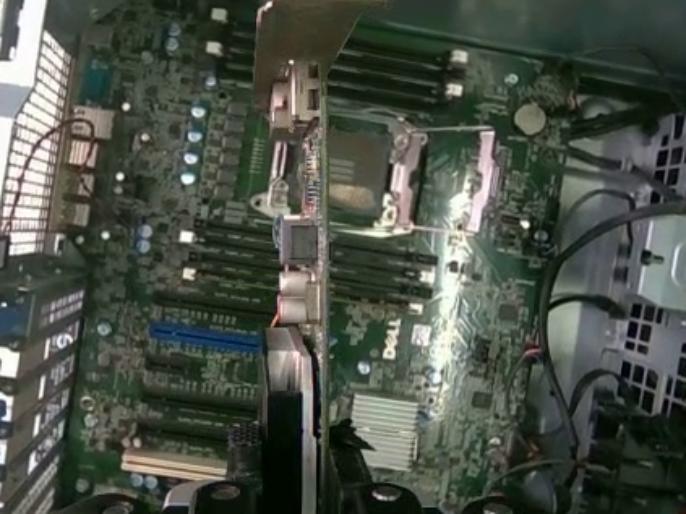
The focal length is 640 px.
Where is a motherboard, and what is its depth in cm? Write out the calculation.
Position in the image: (445, 132)
Edge pixels: (73, 243), (537, 281)
Span in pixels = sqrt((537 - 73)^2 + (281 - 243)^2) = 466 px
Actual span ≈ 29.3 cm
Distance = focal length * actual span / span in pixels = 640 * 29.3 / 466 = 40.2 cm
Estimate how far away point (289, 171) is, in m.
0.397
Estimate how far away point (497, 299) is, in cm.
40.6
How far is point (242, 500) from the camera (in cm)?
10.6
